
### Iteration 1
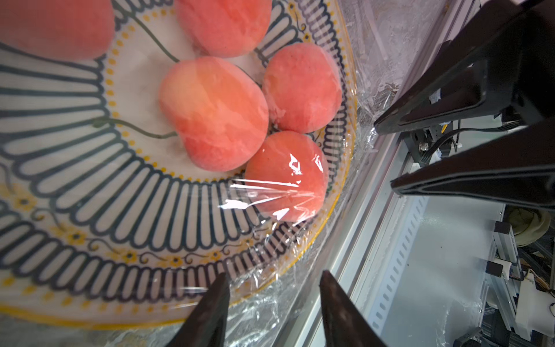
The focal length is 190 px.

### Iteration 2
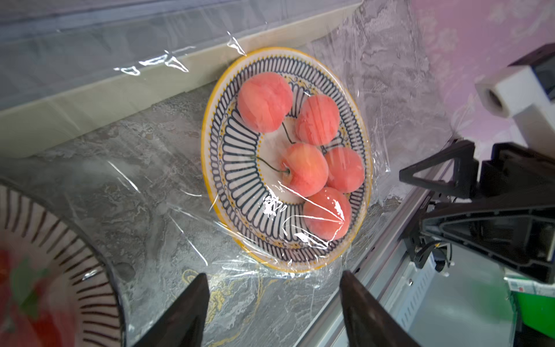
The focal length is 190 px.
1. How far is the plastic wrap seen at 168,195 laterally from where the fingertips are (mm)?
88 mm left
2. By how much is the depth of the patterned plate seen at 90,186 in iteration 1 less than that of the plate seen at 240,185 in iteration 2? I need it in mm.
96 mm
